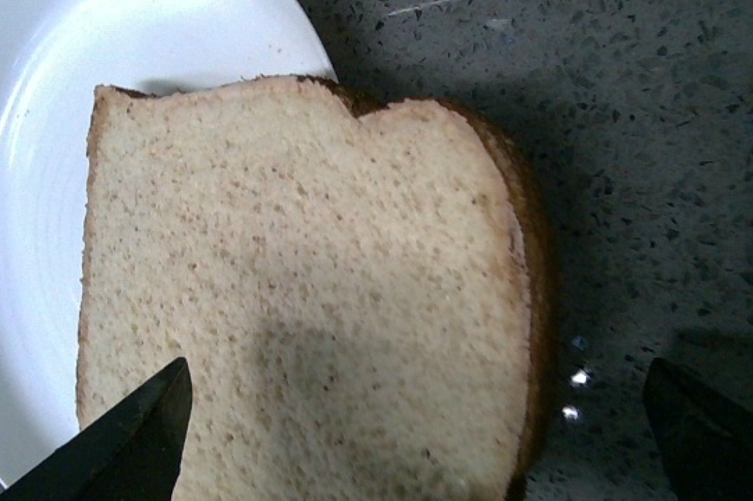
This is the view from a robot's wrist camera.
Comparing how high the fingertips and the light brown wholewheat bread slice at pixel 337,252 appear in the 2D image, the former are lower.
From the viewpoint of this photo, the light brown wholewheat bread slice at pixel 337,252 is 106mm away.
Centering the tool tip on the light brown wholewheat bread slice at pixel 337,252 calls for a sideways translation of 12mm to the left.
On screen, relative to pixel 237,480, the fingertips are higher.
